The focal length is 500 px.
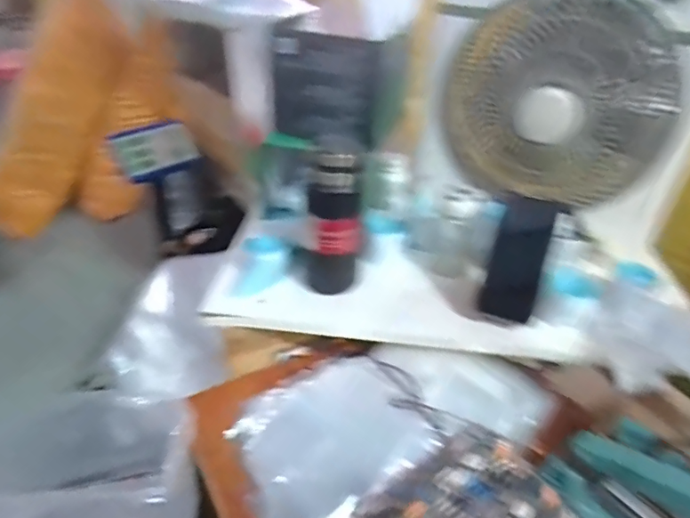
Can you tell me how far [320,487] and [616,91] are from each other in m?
0.657

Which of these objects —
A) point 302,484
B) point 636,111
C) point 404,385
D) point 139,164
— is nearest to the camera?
point 302,484

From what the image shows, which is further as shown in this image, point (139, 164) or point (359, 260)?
point (139, 164)

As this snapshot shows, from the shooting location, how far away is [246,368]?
0.731 m

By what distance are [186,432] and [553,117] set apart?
646 millimetres

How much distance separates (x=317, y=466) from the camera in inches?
22.95

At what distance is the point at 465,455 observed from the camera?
1.800 feet

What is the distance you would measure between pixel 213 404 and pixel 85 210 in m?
1.570

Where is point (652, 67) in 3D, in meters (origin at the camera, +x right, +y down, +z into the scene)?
(0.410, -0.256, 0.663)

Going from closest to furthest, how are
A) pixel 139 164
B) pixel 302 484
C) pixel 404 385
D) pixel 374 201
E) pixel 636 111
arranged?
1. pixel 302 484
2. pixel 404 385
3. pixel 636 111
4. pixel 374 201
5. pixel 139 164

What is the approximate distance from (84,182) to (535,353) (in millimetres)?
1825

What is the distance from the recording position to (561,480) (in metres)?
0.549

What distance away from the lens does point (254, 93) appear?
4.680 feet

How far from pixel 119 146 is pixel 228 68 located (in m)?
0.412

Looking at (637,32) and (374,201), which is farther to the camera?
(374,201)

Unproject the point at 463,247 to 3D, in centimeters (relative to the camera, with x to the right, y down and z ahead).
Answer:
(17.8, -1.7, 74.6)

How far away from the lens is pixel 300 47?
2.198 ft

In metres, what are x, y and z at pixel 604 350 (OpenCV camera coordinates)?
(0.332, 0.117, 0.637)

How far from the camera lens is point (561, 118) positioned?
69.9 centimetres

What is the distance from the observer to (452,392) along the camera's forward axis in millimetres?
628

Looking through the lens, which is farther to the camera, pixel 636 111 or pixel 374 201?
pixel 374 201

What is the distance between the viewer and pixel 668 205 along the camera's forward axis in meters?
0.751

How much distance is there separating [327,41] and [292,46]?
4.9 cm
